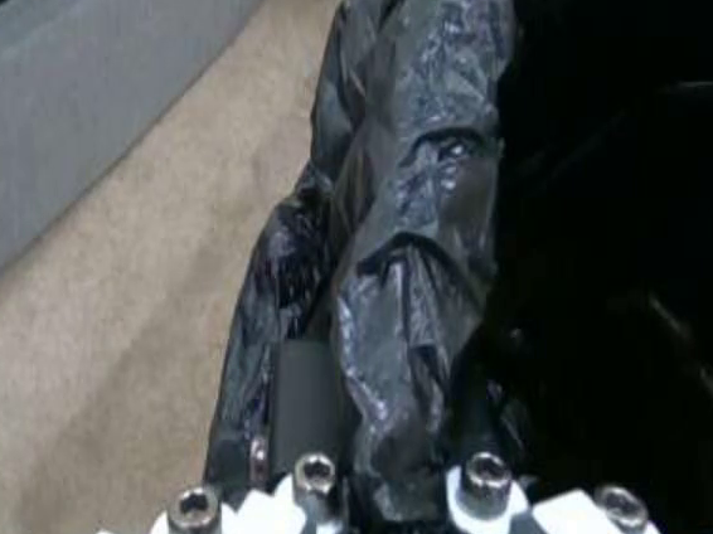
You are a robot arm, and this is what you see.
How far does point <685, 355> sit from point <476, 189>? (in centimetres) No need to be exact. 16cm
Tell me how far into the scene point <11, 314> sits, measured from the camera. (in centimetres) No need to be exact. 56cm
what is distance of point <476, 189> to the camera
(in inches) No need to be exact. 5in
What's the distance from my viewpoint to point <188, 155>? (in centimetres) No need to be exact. 76cm
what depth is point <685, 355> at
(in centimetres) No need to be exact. 24cm
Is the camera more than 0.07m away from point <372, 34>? yes
